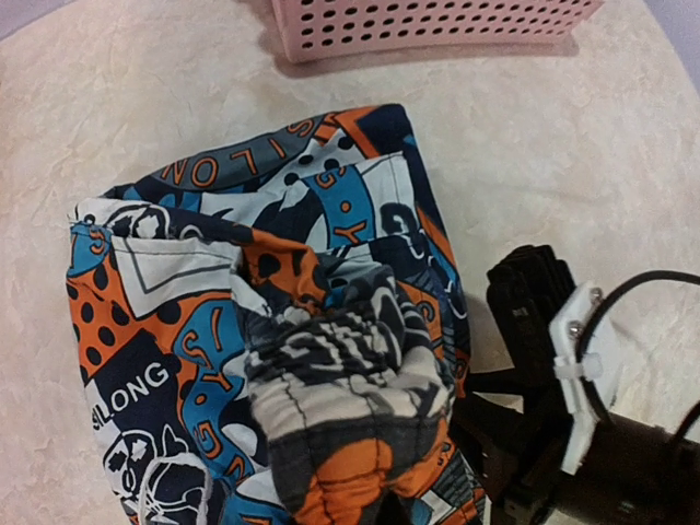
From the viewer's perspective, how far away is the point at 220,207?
225mm

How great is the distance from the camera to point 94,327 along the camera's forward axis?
182mm

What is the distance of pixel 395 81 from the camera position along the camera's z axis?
10.48 inches

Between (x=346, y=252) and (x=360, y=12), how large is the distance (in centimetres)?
16.2

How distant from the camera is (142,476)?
168mm

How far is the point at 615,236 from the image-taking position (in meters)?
0.261

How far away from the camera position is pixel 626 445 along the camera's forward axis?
0.116 metres

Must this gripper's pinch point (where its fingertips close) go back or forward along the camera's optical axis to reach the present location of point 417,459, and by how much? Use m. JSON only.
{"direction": "back", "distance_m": 0.022}

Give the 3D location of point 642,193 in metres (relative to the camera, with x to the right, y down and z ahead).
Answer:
(0.278, -0.060, 0.272)

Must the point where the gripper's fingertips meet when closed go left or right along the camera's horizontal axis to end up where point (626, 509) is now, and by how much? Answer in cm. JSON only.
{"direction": "right", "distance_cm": 11.7}

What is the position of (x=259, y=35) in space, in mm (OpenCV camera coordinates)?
(-72, -183, 266)

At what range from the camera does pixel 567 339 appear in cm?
11.1

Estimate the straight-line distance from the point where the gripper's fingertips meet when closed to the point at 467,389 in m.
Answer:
0.140

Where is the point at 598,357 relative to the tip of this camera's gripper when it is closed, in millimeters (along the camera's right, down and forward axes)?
(94, -15, 21)

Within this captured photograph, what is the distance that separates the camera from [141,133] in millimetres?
245

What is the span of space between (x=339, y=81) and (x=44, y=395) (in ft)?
1.100

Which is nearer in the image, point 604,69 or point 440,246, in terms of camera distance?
point 440,246

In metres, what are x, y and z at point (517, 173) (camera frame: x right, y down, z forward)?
(0.131, -0.064, 0.261)

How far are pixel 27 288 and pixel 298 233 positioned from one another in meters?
0.227

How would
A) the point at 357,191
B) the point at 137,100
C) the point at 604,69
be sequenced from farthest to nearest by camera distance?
the point at 604,69 > the point at 137,100 > the point at 357,191

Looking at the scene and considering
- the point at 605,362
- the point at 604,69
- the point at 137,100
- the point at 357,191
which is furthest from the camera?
the point at 604,69

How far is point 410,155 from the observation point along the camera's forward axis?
0.232 meters

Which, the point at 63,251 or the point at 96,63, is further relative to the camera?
the point at 96,63

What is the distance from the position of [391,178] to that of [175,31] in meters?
0.236

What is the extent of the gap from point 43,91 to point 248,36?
0.682 feet

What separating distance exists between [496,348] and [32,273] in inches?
14.01

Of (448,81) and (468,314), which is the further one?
(448,81)
